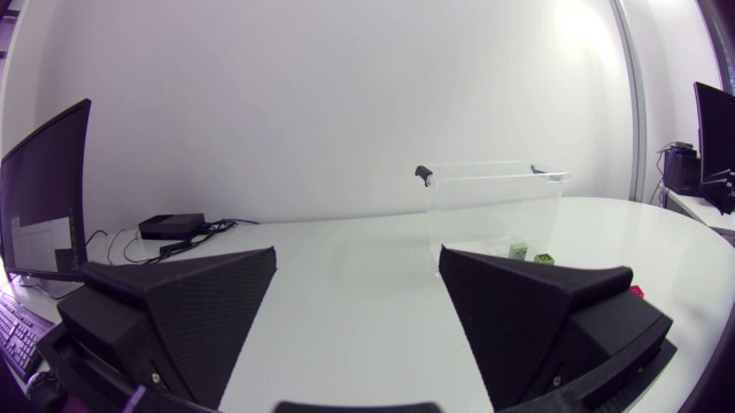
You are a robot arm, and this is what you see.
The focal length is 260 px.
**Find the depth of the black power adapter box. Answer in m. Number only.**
0.665

